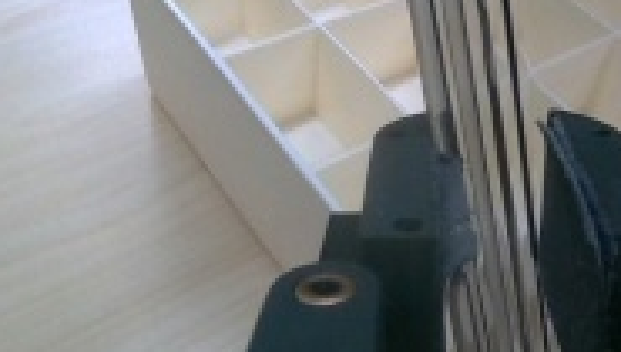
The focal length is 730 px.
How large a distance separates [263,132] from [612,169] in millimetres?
143

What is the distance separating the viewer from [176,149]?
304mm

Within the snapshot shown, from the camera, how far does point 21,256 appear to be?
271 mm

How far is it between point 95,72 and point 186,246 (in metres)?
0.10

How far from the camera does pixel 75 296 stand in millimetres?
262

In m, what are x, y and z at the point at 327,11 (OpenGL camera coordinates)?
(0.010, 0.083, -0.366)

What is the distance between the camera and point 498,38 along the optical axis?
77mm

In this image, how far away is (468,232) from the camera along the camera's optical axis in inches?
3.47

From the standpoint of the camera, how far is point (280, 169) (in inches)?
8.69

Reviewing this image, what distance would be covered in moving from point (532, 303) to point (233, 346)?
0.569 ft

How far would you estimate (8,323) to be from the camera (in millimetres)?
255

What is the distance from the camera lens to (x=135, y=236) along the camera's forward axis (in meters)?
0.28

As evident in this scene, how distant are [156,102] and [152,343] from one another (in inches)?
4.35

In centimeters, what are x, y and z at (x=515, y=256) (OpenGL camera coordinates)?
(2.6, -1.0, -8.9)

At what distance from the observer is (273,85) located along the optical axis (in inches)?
11.59

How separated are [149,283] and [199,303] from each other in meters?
0.02

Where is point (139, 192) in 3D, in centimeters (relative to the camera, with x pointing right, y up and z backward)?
(-6.3, -0.6, -29.0)
